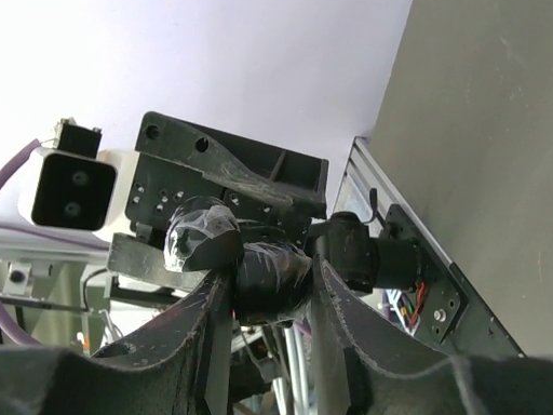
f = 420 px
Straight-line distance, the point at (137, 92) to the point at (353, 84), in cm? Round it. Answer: About 35 cm.
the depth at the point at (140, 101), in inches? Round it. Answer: The point at (140, 101) sits about 26 in away.
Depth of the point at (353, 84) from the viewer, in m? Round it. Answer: Depth: 0.70 m.
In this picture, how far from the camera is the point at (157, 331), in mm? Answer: The depth is 85 mm.
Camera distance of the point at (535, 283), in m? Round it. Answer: Roughly 0.35 m.
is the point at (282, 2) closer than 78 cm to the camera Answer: Yes
